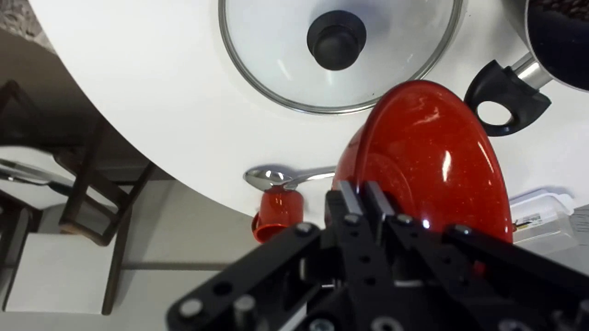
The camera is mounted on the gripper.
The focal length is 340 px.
Between the surface at (126, 127) and the surface at (403, 64), the more distant from the lens is the surface at (126, 127).
Between the surface at (564, 273) and the surface at (361, 194), the more distant from the lens is the surface at (361, 194).
Between the surface at (188, 56) and the surface at (169, 283), the more distant from the lens is the surface at (169, 283).
The surface at (399, 97) is at a depth of 19.8cm.
The Euclidean distance from the surface at (399, 97) to the surface at (403, 64) measures 22.9cm.
As the crow flies, the surface at (361, 194) to the surface at (169, 283) is 144.0cm.
The straight-line distance between the surface at (126, 127) and the surface at (564, 273) is 54.2cm.
